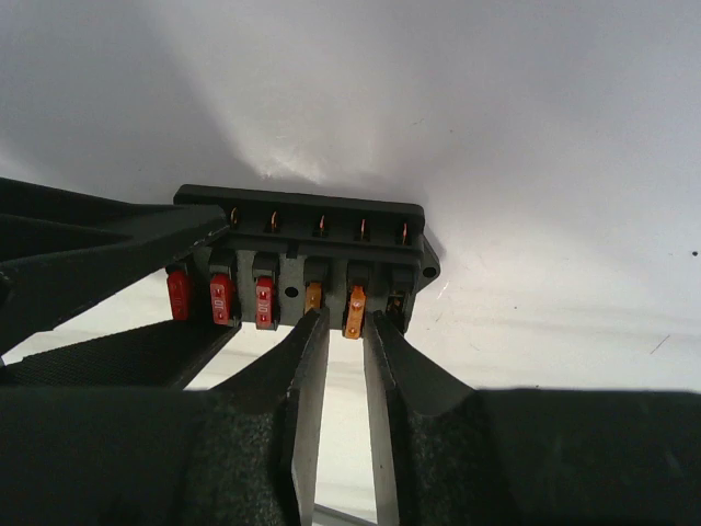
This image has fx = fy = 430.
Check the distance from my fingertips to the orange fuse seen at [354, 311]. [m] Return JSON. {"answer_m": 0.006}
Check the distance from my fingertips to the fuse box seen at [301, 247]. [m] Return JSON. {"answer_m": 0.027}
